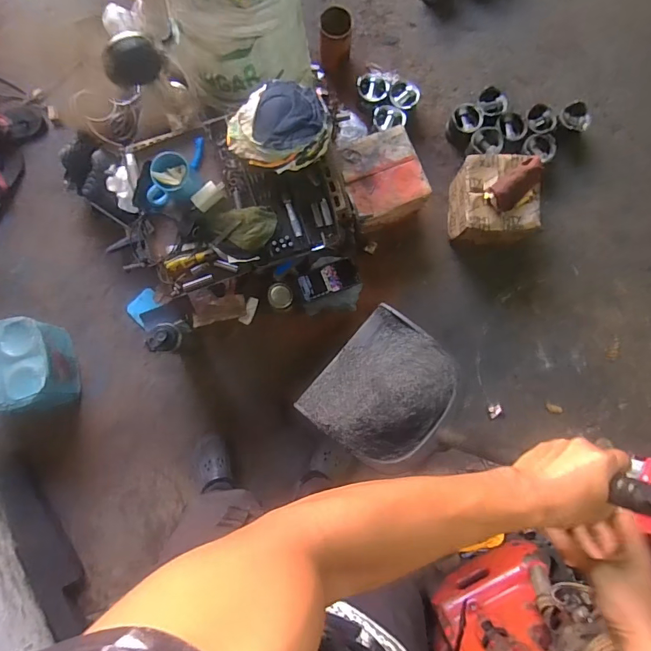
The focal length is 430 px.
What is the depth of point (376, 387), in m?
0.768
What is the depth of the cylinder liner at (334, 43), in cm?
132.8
